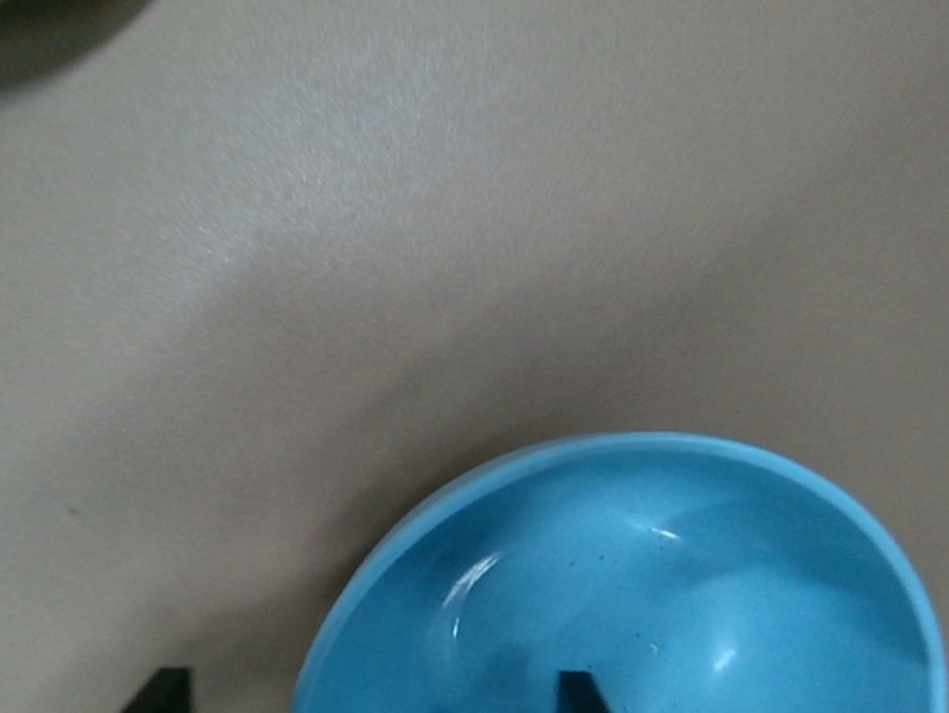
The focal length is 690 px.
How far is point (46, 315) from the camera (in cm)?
15.3
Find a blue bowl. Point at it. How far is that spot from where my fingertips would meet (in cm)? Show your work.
Where the fingertips would meet: at (376, 691), depth ≈ 16.4 cm
Blue bowl: at (697, 620), depth ≈ 17.3 cm
Ahead = object depth - fingertip depth = 17.3 - 16.4 = 0.9 cm
Right of the fingertips ≈ 8.1 cm
Down from the fingertips ≈ -1.5 cm
Distance = √(ahead² + right² + down²) = √(0.9² + 8.1² + (-1.5)²) = 8.3 cm
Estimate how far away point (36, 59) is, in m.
0.141
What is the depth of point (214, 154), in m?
0.149
